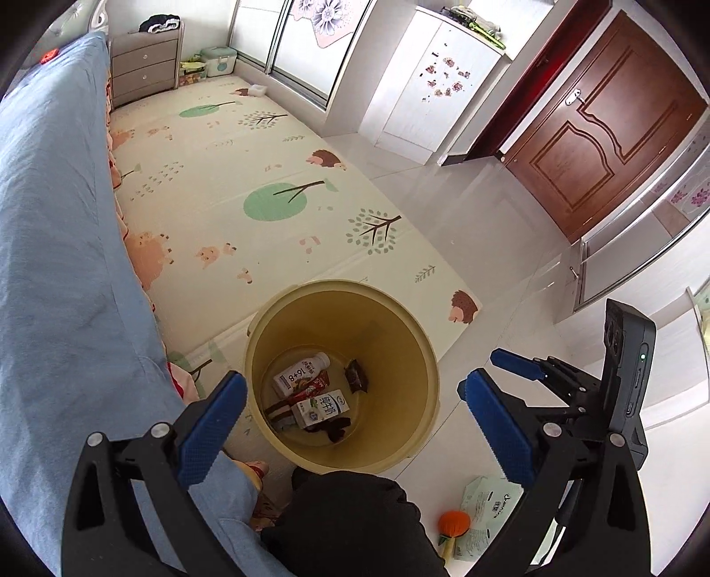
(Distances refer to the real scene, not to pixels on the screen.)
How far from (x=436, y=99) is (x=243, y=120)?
84.9 cm

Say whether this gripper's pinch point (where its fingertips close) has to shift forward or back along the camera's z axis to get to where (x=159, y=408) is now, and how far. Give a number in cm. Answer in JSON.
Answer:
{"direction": "forward", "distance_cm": 4.7}

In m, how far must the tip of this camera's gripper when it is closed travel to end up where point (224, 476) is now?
0.19

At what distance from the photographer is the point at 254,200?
0.77 m

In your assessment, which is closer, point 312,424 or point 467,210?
point 312,424

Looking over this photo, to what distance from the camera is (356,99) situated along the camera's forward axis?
0.98 metres

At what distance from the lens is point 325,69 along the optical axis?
87.9 cm

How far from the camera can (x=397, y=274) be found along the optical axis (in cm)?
83.0

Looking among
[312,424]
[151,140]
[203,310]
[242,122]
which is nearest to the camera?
[312,424]

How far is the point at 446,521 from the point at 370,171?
1255 millimetres

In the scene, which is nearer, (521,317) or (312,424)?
(312,424)

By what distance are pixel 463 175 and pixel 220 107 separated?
1366 mm

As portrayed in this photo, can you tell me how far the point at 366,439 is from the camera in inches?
18.89

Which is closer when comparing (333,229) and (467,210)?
(333,229)

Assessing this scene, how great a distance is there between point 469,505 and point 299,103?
66.36 inches

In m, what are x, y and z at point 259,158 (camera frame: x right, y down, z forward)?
(-0.354, -0.507, 0.863)

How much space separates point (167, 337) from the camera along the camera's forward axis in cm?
50.6

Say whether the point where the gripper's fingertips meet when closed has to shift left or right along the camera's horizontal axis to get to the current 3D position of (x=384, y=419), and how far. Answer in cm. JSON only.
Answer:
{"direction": "right", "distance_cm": 5.4}

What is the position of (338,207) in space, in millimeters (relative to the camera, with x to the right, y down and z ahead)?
(-59, -295, 872)

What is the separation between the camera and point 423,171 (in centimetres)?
122.6

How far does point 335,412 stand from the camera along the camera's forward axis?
0.53 meters

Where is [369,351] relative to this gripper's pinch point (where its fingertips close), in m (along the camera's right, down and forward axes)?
(0.027, 0.076, 0.418)

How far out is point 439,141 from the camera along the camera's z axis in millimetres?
1104

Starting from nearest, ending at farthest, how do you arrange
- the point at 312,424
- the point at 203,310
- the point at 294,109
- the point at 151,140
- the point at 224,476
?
the point at 224,476, the point at 312,424, the point at 203,310, the point at 151,140, the point at 294,109

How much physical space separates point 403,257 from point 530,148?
178.2 centimetres

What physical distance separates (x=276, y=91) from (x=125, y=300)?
4.480ft

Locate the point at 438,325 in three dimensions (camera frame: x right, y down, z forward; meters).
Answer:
(0.249, 0.086, 0.798)
